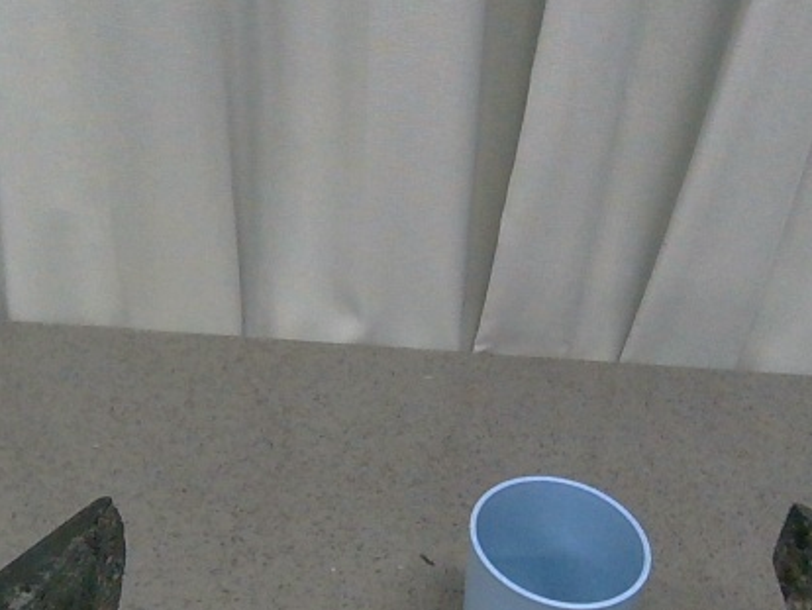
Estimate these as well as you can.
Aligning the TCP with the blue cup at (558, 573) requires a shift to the right.
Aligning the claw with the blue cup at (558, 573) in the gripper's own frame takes 0.086 m right and 0.217 m down.
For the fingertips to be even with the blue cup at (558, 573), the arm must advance 0.219 m.
